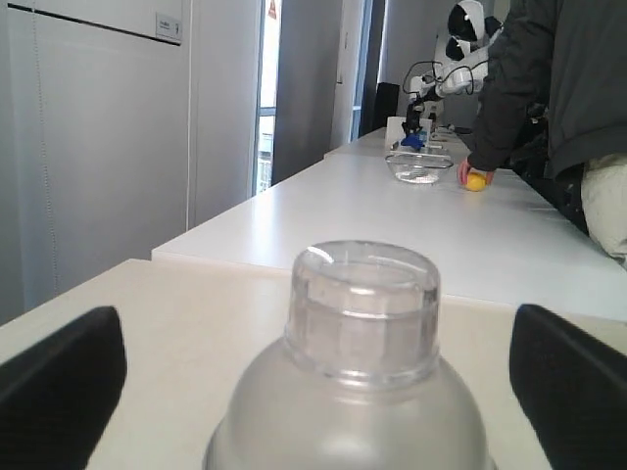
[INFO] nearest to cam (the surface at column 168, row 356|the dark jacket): The surface at column 168, row 356
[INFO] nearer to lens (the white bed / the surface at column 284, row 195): Not found
